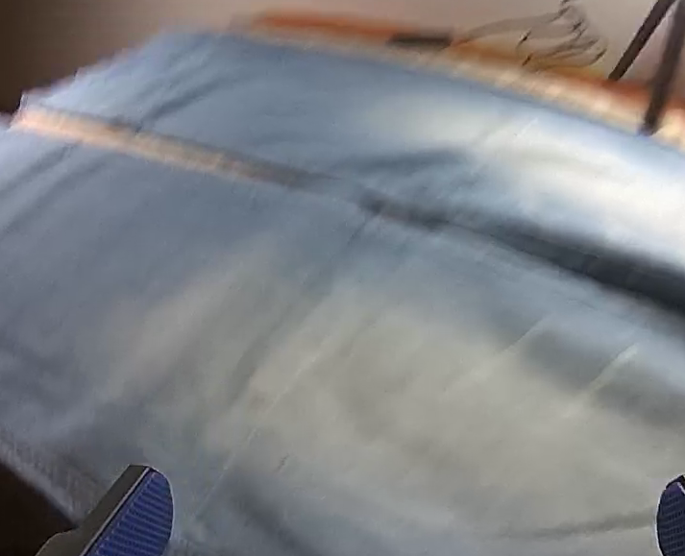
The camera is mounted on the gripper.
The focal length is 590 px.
From where the picture was taken, pixel (86, 338) is about 0.290 metres away.
In camera coordinates, pixel (678, 21) has a depth of 0.462 metres.
Taking depth into account, pixel (459, 80) and pixel (589, 217) are 0.242 metres apart.
The estimated depth of pixel (405, 207) from the camera is 0.367 metres.
From where the picture was taken, pixel (403, 395) is about 0.259 metres away.
In the depth comparison of pixel (459, 80) and pixel (589, 217), the closer one is pixel (589, 217).
